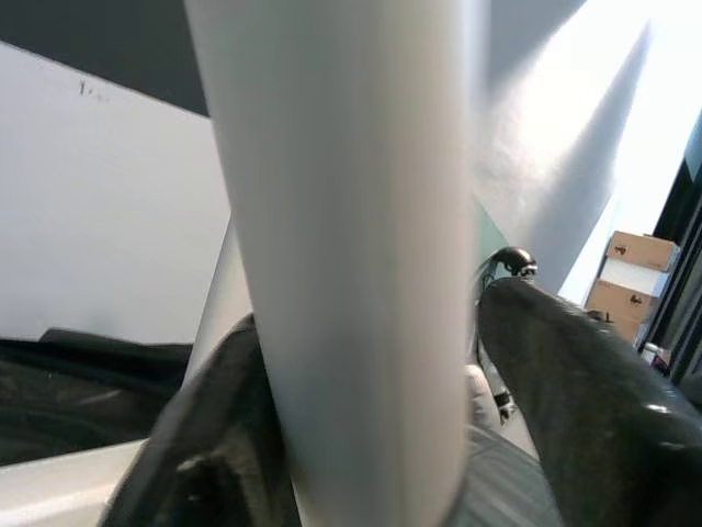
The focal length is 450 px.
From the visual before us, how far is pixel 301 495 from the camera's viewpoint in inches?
2.82

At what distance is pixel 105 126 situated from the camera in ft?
1.74

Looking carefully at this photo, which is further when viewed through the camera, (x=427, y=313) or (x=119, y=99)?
(x=119, y=99)

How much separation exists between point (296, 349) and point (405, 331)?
0.01m

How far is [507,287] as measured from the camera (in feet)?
0.30

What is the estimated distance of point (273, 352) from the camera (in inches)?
2.56

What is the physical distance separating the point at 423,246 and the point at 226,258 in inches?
11.88

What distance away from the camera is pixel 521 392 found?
0.08m

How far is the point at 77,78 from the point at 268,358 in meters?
0.56

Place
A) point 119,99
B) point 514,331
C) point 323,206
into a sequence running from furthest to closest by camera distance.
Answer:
point 119,99 > point 514,331 > point 323,206

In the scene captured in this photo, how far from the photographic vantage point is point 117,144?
1.786 feet

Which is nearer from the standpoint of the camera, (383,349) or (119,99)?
(383,349)

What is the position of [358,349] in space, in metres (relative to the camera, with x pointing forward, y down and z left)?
(0.060, 0.012, 0.000)

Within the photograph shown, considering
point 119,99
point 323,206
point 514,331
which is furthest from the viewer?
point 119,99

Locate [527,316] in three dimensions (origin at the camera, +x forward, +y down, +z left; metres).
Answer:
(0.080, 0.010, -0.031)

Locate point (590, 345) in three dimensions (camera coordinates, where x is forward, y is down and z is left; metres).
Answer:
(0.067, 0.013, -0.036)

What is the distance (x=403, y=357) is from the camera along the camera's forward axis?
2.47 inches

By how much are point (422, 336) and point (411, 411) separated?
12 millimetres

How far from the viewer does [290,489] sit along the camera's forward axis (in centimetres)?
6.9

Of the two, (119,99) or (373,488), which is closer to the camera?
(373,488)

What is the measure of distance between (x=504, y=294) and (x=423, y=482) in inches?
1.54

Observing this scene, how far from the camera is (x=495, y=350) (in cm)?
8.9
